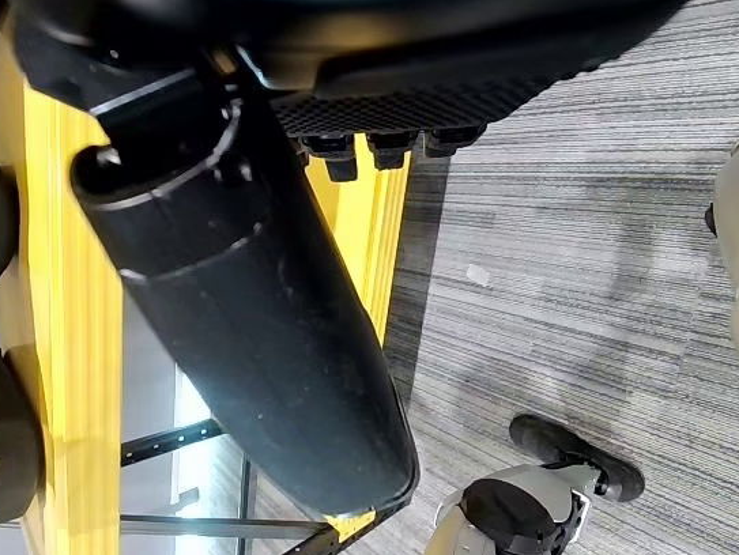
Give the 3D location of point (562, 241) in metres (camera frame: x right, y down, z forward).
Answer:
(0.294, -0.055, 0.636)

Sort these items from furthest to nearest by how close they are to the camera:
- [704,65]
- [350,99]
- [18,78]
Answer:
[704,65] > [18,78] > [350,99]

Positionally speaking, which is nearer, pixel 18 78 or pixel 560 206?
pixel 18 78

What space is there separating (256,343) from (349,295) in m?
0.02

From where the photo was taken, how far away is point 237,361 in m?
0.06

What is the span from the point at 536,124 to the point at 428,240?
260mm

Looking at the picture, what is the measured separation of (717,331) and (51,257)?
0.73 meters

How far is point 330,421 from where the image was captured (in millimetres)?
72

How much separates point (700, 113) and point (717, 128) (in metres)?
0.03

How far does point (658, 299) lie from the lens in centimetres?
56.4

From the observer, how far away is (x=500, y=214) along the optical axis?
27.36 inches

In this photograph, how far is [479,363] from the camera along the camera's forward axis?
0.73m

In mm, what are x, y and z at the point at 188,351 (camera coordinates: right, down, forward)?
(-29, 12, 63)

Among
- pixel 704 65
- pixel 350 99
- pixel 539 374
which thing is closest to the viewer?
pixel 350 99

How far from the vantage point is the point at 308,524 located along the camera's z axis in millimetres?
693

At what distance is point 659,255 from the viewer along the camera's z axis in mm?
562

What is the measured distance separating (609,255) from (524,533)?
0.41 meters

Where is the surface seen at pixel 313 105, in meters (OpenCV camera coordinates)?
(-0.009, -0.029, 0.068)

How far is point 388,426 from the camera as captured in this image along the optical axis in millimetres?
81

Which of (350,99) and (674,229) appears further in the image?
(674,229)

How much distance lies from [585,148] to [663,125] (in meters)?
0.09

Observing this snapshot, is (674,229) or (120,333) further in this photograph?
(674,229)

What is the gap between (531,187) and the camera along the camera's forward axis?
0.66 m
